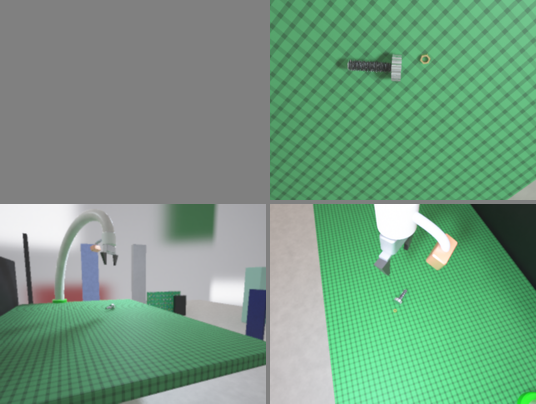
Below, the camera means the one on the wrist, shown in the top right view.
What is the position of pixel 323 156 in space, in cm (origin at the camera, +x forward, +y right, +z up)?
(36.3, -10.1, -7.1)

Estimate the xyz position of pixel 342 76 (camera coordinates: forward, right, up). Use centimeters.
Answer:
(31.7, -6.8, 2.7)

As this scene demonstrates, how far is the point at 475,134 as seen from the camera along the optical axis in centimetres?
34.6

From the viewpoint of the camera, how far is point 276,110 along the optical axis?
33.7 cm

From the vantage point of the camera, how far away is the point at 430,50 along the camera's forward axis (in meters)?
0.302

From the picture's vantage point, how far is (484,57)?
11.98 inches

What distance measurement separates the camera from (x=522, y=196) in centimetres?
123.9

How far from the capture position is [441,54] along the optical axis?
30.4 centimetres

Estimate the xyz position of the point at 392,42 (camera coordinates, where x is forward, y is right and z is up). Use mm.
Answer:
(300, -11, 61)

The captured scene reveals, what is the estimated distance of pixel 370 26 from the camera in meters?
0.293

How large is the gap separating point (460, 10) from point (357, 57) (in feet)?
0.394

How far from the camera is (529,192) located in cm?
122.7

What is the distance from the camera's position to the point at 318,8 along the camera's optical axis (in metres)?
0.286
